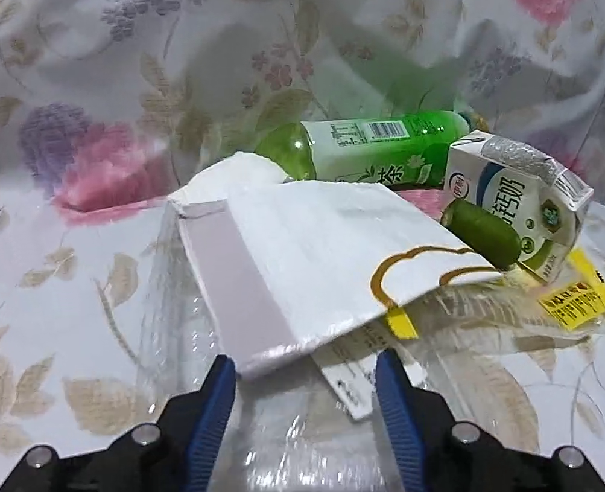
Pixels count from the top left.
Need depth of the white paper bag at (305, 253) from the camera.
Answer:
The range from the camera to the white paper bag at (305, 253) is 17.5 cm.
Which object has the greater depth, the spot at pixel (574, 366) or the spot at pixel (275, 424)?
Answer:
Measured from the camera, the farther of the spot at pixel (574, 366) and the spot at pixel (275, 424) is the spot at pixel (574, 366).
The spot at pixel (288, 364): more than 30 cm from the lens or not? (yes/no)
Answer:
no
